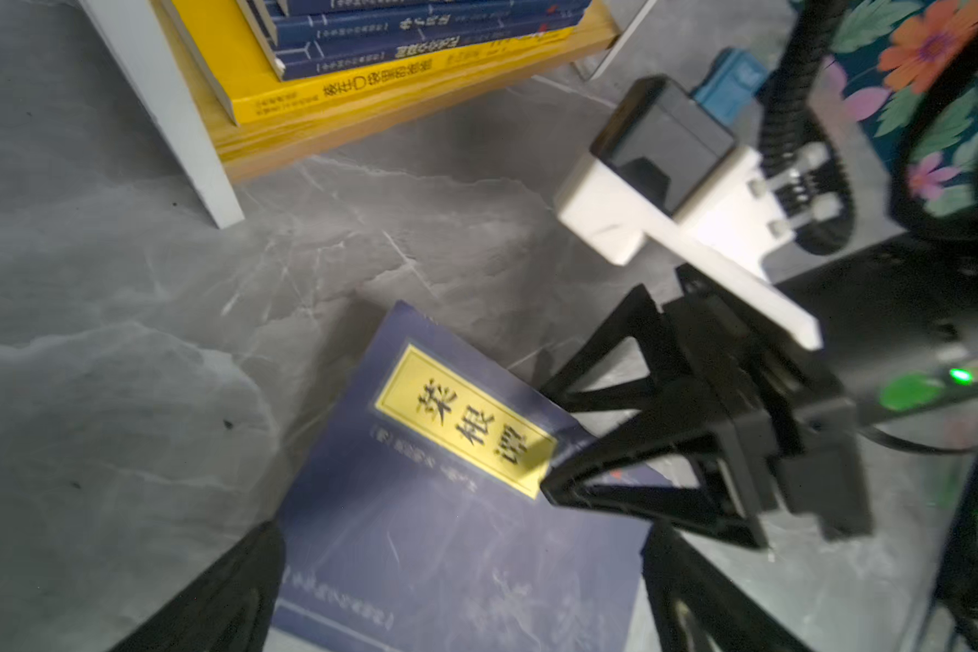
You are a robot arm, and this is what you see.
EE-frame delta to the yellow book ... 9 centimeters left, then 12 centimeters up, then 11 centimeters forward
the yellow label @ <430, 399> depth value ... 17 centimeters
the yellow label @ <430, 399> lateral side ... Left
